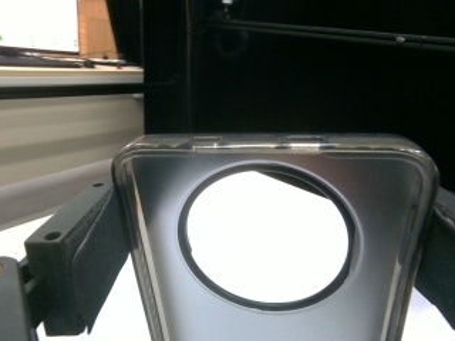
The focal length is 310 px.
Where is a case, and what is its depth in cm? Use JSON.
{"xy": [370, 172], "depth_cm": 7.3}
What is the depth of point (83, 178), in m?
2.041
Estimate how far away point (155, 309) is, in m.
0.093
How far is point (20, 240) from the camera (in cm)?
40.9
